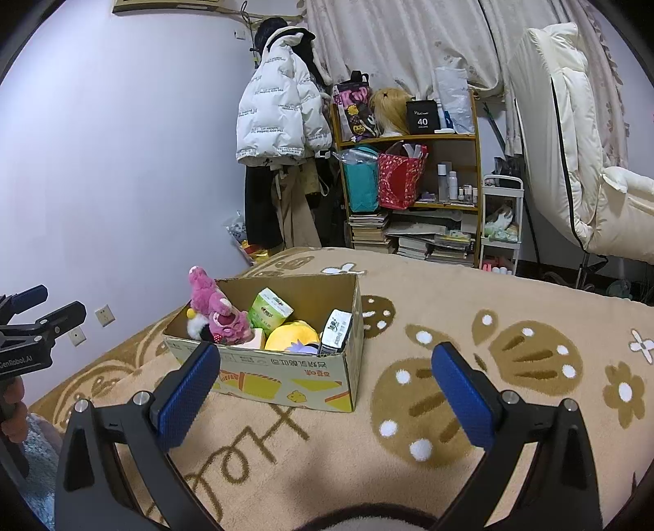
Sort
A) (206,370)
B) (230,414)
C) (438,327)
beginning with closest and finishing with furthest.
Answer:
1. (206,370)
2. (230,414)
3. (438,327)

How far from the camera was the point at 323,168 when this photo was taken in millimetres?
1344

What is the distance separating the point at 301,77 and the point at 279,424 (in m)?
1.339

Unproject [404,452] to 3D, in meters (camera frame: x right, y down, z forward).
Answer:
(0.083, 0.193, 0.207)

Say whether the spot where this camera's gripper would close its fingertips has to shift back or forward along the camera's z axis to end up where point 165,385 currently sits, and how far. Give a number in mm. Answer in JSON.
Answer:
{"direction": "back", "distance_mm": 61}

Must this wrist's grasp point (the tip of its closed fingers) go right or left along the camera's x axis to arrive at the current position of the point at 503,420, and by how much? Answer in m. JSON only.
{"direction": "right", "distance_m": 0.054}

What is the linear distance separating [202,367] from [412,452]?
23.9 cm

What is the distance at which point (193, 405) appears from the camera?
7.5cm

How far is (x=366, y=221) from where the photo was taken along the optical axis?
4.136 feet

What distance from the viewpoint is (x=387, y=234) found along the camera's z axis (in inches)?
49.67

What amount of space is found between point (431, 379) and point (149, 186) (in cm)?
135.6

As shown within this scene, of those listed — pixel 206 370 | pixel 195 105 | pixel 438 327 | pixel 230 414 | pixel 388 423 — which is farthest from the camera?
pixel 195 105

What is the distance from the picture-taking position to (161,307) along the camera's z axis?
1137 mm

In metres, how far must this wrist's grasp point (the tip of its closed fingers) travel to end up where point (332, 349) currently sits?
0.093

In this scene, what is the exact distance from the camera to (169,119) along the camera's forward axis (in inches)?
37.70

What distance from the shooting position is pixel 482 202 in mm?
916

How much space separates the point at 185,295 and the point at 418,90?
1.641 m

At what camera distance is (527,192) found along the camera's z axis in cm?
92.5

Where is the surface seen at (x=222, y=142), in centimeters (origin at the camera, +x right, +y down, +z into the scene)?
(-60.2, -74.8, 124.1)

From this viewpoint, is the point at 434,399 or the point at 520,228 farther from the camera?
the point at 520,228

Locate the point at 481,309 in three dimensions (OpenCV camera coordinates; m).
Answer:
(0.276, 0.069, 0.387)

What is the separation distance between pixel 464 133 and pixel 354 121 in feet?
1.719

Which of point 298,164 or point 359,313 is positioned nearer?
point 359,313

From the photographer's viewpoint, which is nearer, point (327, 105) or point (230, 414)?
point (230, 414)

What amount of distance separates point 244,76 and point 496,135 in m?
1.543

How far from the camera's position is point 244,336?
1.064ft

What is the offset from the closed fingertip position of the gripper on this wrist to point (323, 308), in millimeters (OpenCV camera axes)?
(-5, 19, 242)
